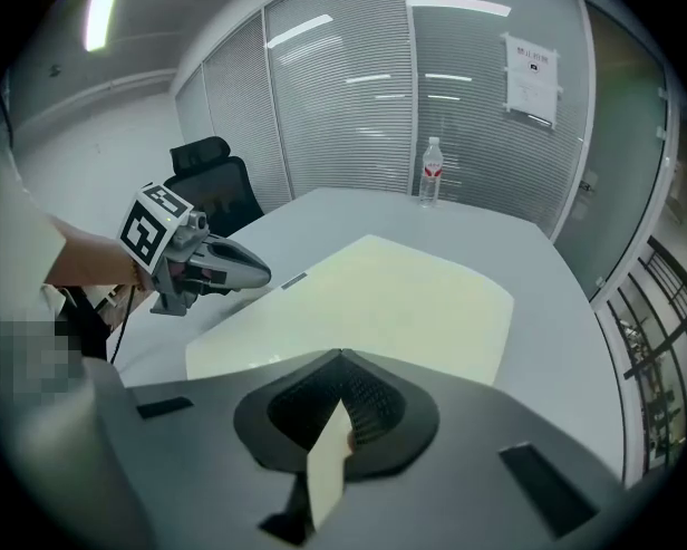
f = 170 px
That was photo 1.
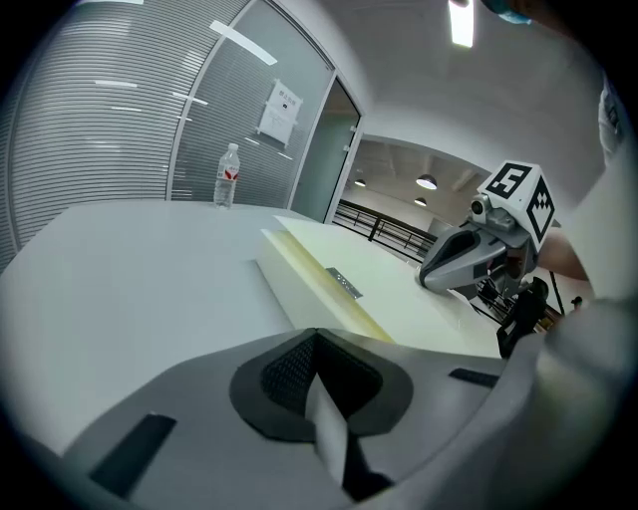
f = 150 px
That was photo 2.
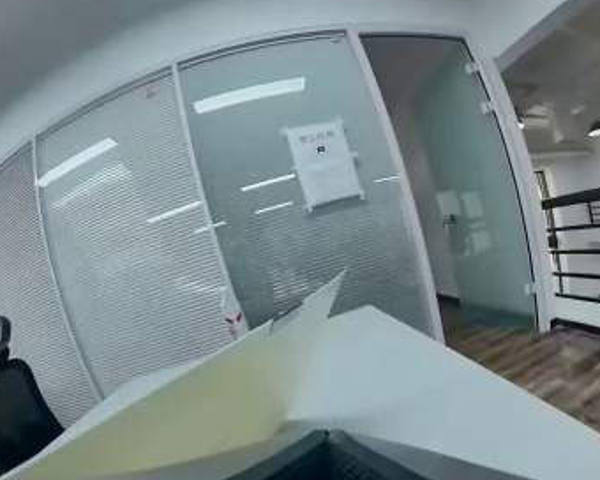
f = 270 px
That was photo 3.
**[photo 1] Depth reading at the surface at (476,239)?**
~369 millimeters.

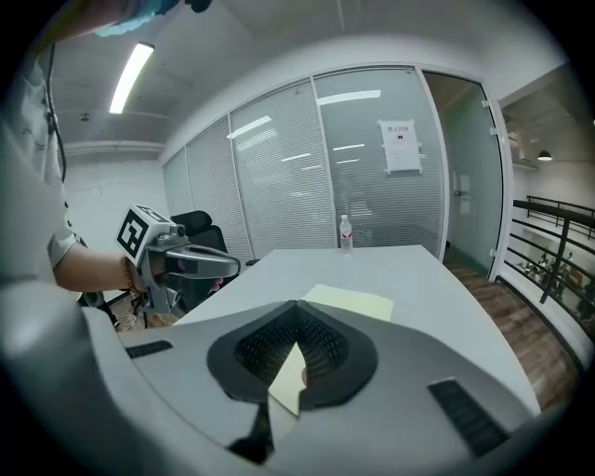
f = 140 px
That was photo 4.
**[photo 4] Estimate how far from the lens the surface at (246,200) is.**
~1583 millimeters.

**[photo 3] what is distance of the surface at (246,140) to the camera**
~1492 millimeters.

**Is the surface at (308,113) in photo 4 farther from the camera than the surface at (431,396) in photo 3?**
Yes.

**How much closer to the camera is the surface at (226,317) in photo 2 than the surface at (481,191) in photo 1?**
686 millimeters.

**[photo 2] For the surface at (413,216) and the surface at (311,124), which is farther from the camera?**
The surface at (413,216).

